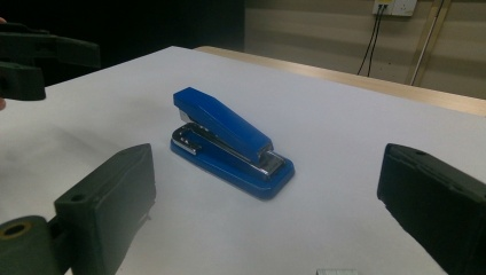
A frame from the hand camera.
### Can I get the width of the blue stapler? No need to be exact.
2 inches.

